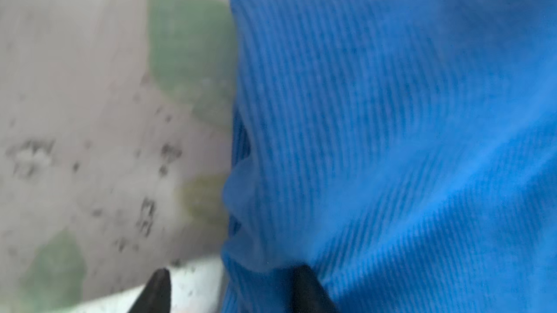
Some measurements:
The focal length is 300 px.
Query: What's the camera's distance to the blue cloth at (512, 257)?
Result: 0.094 metres
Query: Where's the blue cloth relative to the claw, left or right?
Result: right
